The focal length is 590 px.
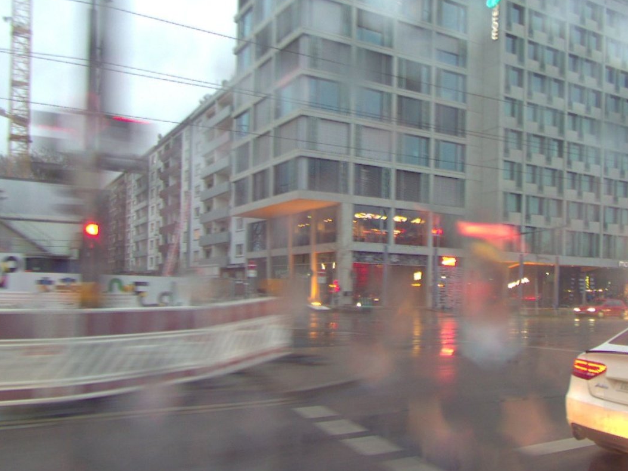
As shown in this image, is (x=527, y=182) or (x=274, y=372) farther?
(x=527, y=182)

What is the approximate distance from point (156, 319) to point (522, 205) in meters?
53.1

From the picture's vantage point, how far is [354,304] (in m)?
42.1

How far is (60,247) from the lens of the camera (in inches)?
247

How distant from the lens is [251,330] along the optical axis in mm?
8563

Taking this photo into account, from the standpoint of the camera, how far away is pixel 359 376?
8.40 m

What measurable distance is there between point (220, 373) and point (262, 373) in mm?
884

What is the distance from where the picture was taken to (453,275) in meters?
53.9

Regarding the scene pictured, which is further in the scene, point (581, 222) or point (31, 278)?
point (581, 222)

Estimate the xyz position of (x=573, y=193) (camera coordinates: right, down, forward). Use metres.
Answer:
(25.77, -3.98, 59.18)

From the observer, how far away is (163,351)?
7.00 m

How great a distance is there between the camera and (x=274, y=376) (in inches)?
365

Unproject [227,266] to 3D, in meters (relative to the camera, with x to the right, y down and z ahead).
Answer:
(-1.28, 0.45, 8.60)

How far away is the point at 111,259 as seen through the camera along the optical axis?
21.4 feet

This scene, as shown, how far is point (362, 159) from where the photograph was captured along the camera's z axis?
4930 cm

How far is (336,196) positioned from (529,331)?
143ft

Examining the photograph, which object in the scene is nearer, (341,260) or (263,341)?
(263,341)

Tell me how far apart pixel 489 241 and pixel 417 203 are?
26.0ft

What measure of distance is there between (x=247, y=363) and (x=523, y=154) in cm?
5256

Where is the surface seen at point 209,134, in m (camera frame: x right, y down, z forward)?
(-1.32, -1.22, 7.46)

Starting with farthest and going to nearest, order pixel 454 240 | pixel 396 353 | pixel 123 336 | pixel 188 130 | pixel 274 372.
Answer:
1. pixel 454 240
2. pixel 396 353
3. pixel 274 372
4. pixel 188 130
5. pixel 123 336

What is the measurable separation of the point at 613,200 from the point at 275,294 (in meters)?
63.0

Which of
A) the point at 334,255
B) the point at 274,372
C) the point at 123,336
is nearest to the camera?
the point at 123,336
